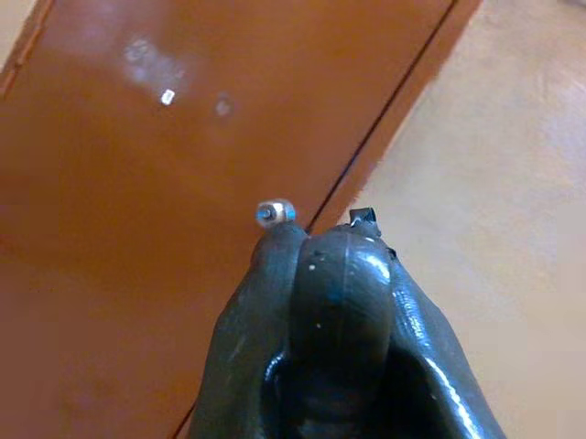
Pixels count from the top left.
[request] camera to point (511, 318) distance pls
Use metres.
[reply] The camera sees point (511, 318) at a depth of 0.527 metres.
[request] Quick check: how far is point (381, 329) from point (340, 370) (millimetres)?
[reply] The direct distance between point (381, 329) and point (340, 370) works out to 9 millimetres.
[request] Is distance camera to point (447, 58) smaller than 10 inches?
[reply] no
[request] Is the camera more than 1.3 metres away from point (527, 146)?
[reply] no
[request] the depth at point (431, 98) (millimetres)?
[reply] The camera sees point (431, 98) at a depth of 609 millimetres.
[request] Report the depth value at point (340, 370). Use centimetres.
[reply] The estimated depth of point (340, 370) from the camera is 5.8 centimetres.
